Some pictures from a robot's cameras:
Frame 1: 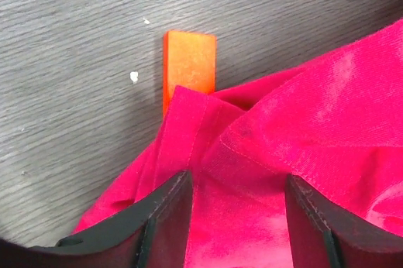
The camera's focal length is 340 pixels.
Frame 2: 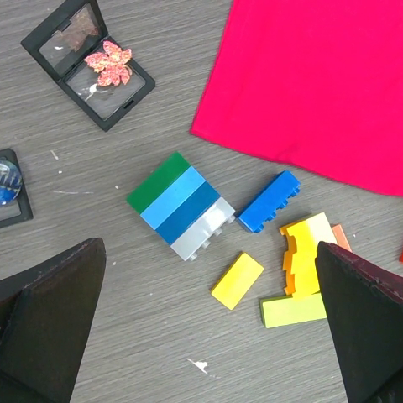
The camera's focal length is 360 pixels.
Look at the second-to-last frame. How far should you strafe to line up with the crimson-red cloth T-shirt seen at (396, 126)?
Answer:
6 centimetres to the right.
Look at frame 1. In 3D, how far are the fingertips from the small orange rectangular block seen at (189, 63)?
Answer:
7 centimetres.
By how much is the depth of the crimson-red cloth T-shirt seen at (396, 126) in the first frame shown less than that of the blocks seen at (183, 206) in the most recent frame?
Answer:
19 centimetres.
